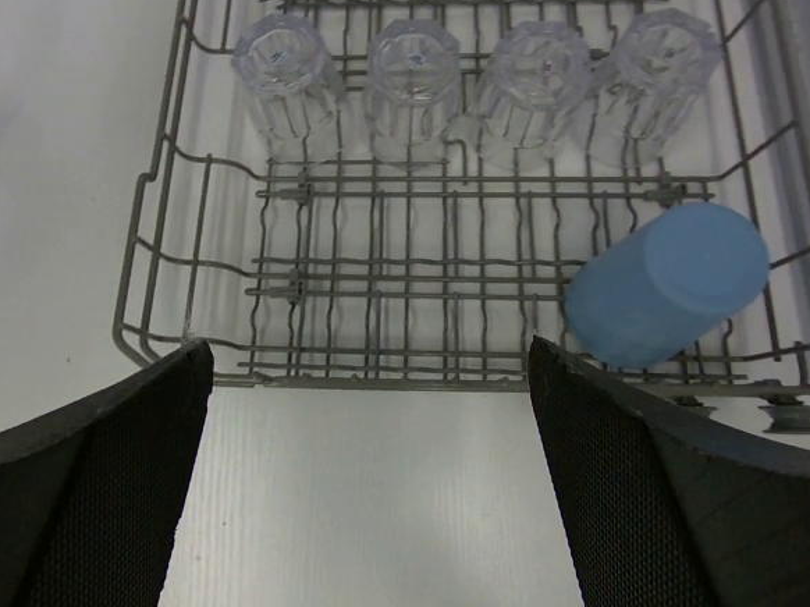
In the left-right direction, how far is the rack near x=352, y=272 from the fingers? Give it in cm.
left by 1.3 centimeters

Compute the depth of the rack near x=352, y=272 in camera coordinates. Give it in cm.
42.6 centimeters

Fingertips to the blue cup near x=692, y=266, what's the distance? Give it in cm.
20.4 centimeters

